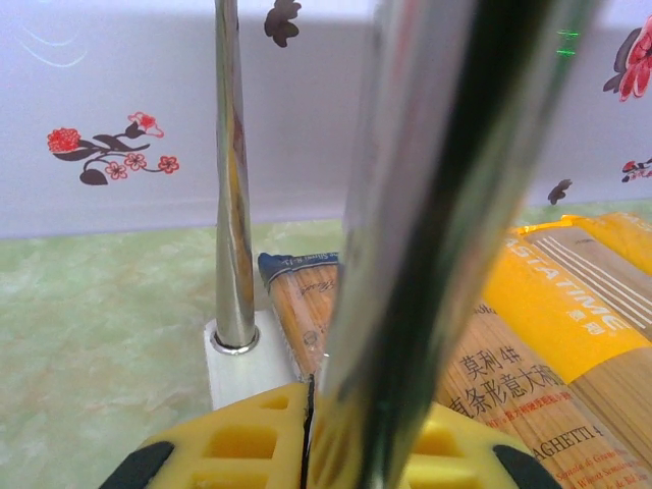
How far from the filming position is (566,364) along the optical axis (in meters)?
0.237

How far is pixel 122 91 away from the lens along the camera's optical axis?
0.364m

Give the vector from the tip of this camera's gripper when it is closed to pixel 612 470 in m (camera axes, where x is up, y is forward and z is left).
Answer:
(-0.075, 0.089, -0.132)

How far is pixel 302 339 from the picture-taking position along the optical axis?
0.759 ft

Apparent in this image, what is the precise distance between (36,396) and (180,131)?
25.7 cm

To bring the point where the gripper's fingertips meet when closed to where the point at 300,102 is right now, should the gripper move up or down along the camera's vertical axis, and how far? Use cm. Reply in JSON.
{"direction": "up", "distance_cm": 17.6}

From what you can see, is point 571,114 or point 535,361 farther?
point 571,114

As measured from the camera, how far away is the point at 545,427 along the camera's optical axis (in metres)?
0.198

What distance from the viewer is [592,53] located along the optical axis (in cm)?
46.9

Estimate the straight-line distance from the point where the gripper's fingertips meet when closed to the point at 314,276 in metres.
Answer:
0.177

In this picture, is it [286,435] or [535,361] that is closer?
[286,435]

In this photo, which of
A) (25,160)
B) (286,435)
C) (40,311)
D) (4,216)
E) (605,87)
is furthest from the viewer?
(605,87)

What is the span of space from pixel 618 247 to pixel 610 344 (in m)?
0.161

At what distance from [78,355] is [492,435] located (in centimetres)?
33.8

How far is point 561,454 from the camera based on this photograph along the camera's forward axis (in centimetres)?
18.7

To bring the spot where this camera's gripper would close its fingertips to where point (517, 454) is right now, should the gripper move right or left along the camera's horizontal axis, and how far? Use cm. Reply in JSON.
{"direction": "right", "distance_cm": 2.7}

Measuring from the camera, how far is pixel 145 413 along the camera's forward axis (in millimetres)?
282

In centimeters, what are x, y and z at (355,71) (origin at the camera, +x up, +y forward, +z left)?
(17.7, 40.9, -3.0)

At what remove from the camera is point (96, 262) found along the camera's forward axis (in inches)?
15.67

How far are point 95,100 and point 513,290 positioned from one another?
390 mm

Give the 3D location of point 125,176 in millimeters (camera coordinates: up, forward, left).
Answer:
(69, 410, 206)

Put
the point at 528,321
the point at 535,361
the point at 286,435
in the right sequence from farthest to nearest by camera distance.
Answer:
the point at 528,321 → the point at 535,361 → the point at 286,435

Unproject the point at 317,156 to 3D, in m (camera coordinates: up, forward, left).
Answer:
(0.100, 0.455, 0.010)

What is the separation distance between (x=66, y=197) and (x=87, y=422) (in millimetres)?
239

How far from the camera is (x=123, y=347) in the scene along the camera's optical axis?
32.3 cm

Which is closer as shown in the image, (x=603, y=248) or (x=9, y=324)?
(x=9, y=324)

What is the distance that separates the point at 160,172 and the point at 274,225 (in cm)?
13.9
